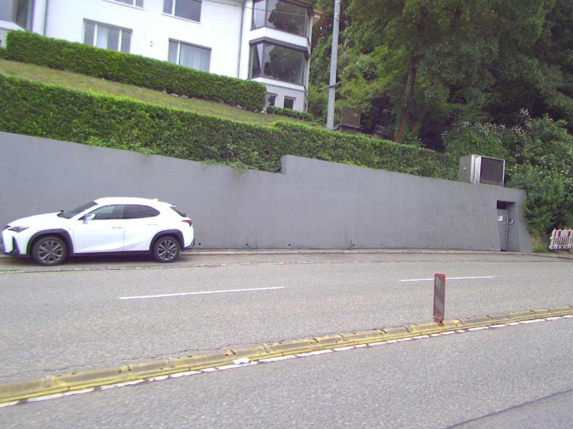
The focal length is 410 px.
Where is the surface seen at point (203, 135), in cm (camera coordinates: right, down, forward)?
(-289, -262, 1407)

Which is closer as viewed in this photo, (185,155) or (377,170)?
(185,155)

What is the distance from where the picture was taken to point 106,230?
381 inches

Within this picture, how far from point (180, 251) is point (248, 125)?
541cm

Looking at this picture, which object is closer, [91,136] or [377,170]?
[91,136]

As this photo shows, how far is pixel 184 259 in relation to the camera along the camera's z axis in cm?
1059

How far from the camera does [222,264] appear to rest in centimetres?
1036

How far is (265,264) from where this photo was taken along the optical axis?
1058 cm

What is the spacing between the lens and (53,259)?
9.20 m

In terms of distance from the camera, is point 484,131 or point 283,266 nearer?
point 283,266

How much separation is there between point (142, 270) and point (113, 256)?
1904mm

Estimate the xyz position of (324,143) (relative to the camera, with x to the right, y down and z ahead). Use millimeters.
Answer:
(1496, -2726, 16318)

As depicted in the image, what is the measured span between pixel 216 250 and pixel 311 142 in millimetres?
6053

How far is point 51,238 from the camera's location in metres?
9.14

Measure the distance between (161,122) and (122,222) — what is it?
464 cm

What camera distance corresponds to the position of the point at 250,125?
15.0 m

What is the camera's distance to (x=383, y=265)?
11.4m

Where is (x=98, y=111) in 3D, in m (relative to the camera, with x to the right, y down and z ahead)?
(-5.77, -3.05, 12.50)

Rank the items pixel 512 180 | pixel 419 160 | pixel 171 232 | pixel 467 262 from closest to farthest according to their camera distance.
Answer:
pixel 171 232, pixel 467 262, pixel 419 160, pixel 512 180

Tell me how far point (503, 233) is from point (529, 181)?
254 cm

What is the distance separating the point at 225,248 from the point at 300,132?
19.0 ft

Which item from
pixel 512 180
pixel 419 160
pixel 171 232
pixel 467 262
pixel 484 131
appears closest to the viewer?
pixel 171 232

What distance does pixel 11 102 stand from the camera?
37.2 ft
